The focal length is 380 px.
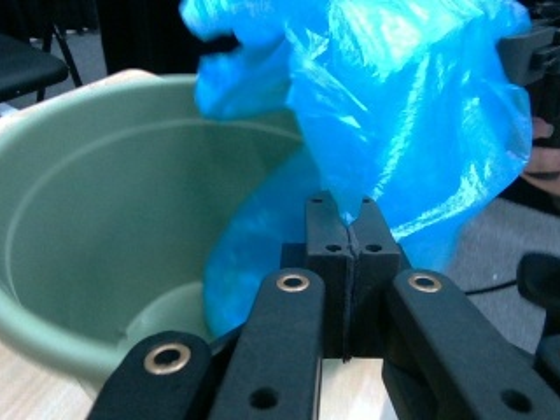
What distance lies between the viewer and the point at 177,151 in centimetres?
27.9

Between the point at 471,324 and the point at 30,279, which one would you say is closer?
the point at 471,324

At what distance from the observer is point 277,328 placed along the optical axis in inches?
2.40

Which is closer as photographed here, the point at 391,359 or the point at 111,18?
the point at 391,359

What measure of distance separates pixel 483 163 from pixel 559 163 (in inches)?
5.15

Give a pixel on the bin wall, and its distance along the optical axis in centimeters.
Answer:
(62,237), 22.7 centimeters

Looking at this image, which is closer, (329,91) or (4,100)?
(329,91)

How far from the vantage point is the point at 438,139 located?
144 mm

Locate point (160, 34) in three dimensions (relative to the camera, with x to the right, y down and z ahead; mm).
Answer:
(-422, -623, 1365)

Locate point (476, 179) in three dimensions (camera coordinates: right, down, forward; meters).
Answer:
(0.078, -0.012, 0.146)

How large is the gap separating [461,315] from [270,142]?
0.735ft

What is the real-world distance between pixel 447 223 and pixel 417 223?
16 mm

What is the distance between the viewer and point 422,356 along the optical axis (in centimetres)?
5.9

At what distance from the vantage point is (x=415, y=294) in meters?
0.07

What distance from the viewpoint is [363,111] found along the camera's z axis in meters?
0.13

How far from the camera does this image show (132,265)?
11.31 inches

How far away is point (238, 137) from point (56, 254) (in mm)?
136

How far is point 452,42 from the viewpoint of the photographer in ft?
0.48

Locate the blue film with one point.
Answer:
(403, 97)
